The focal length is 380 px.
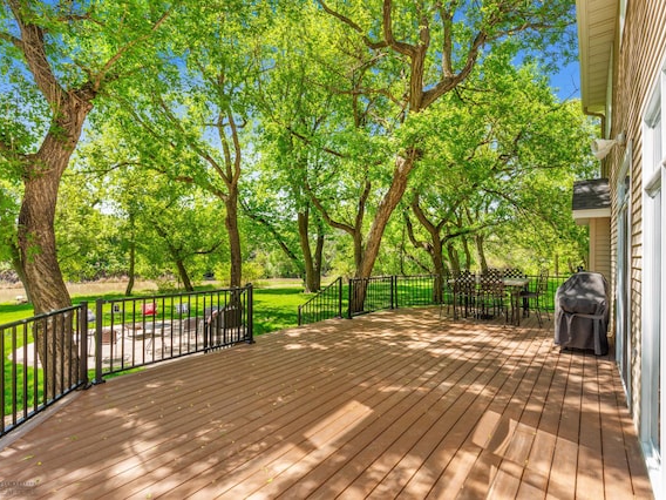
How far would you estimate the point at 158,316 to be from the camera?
41.4ft

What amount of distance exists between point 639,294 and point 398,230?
16.7 metres

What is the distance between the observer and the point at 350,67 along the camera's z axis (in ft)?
35.7

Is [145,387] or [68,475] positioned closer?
[68,475]

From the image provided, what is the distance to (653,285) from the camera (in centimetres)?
258

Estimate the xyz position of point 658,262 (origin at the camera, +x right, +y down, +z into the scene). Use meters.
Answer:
(2.26, 0.09, 2.56)

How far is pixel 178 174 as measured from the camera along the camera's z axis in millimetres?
10374

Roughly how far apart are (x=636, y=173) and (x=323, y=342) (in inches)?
190

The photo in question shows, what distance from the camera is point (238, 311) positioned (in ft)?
21.7

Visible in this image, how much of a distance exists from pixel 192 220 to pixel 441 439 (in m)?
19.4

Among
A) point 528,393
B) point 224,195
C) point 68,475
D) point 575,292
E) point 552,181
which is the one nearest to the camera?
point 68,475

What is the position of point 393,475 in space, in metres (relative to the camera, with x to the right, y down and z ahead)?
(0.40, 1.49, 2.49)

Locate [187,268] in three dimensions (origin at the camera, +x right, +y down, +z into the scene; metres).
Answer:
(-8.56, 1.07, 22.47)

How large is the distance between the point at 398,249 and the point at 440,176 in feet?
40.2

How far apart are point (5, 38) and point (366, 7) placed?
25.3ft

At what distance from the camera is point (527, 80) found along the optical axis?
11.5 m

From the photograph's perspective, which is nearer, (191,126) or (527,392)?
(527,392)

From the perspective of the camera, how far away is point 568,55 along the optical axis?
901 cm

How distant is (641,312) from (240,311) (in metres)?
5.50

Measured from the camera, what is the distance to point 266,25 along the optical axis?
8.74m

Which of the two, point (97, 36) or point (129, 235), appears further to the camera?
point (129, 235)

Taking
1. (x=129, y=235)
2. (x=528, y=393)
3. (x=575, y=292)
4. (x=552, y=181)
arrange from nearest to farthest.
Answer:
(x=528, y=393) < (x=575, y=292) < (x=552, y=181) < (x=129, y=235)

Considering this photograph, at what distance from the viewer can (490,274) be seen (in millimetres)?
8912
